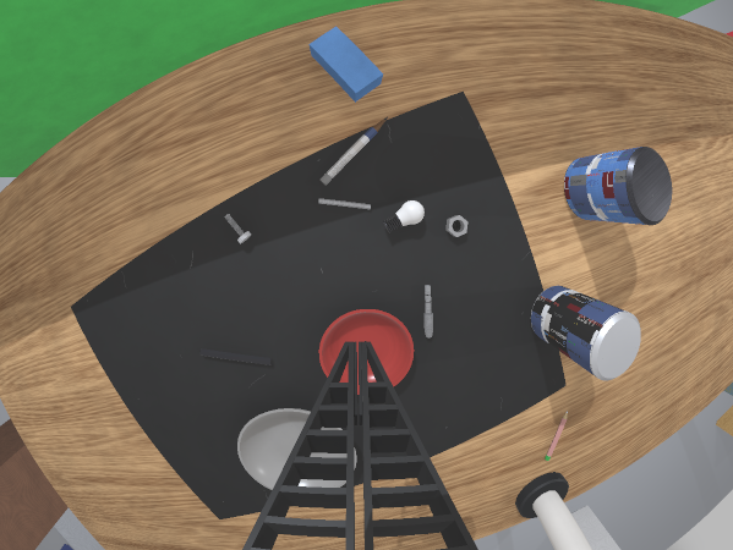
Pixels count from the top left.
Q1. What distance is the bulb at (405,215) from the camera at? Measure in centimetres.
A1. 31.1 cm

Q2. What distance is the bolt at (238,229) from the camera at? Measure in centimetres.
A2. 31.4 cm

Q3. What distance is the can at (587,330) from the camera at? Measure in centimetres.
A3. 25.3 cm

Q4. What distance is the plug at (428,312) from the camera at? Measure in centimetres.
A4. 34.1 cm

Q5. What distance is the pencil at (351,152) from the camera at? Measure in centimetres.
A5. 30.9 cm

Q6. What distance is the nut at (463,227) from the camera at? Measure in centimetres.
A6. 32.8 cm

